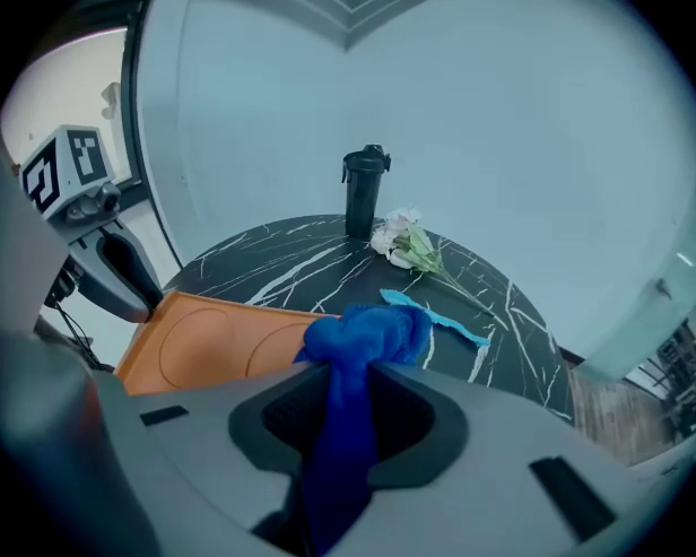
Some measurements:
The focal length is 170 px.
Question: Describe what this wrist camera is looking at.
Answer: A gripper holds a dark blue cloth over a black table with white marble-like veins. On the table are an orange tray, a dark lidded bottle, some pale flowers and a light blue strip. Another gripper with black-and-white square markers is at the left, and plain pale walls stand behind the table.

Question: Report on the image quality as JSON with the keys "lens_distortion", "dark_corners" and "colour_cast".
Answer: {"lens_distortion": "strong, fisheye", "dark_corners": true, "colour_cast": "cool blue-green"}

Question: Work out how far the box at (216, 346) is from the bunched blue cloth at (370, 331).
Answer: That's roughly 133 millimeters.

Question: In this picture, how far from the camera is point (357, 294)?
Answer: Around 277 millimeters.

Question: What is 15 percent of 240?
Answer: It's 36.

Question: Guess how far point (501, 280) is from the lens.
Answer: Roughly 334 millimeters from the viewpoint.

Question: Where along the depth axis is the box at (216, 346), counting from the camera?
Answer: 123 millimeters.

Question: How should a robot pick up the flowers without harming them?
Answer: Grip them gently by the stem and keep the jaws away from the soft petals.

